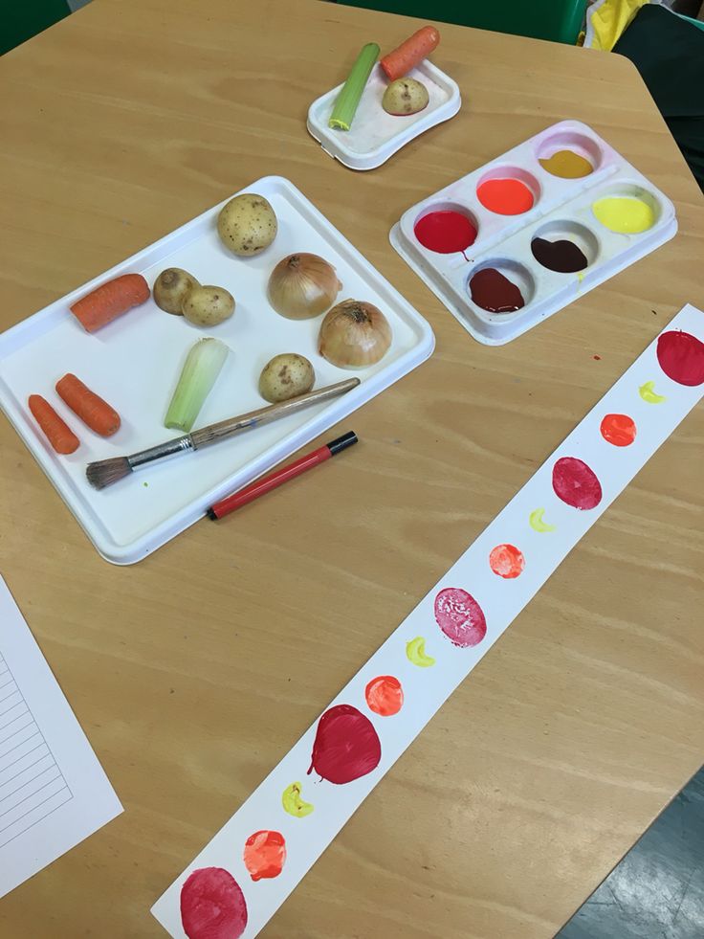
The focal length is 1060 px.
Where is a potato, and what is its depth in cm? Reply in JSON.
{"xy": [247, 224], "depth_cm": 94.4}
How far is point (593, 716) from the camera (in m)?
0.780
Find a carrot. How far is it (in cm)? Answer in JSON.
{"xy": [110, 301], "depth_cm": 92.0}
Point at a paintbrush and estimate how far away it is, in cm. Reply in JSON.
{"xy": [208, 435], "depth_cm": 86.8}
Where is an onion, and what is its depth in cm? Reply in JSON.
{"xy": [354, 334], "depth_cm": 89.3}
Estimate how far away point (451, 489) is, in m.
0.863
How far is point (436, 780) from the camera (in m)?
0.765
